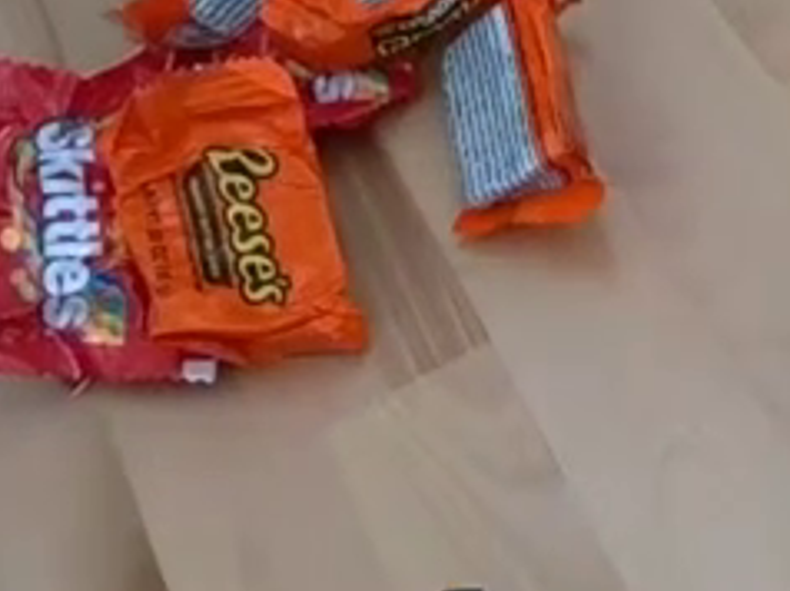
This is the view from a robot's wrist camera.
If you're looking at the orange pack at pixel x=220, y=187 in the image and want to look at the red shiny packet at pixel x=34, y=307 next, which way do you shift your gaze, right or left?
left
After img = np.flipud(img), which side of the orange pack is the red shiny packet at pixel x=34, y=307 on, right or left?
left
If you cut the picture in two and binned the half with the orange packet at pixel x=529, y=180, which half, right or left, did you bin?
right
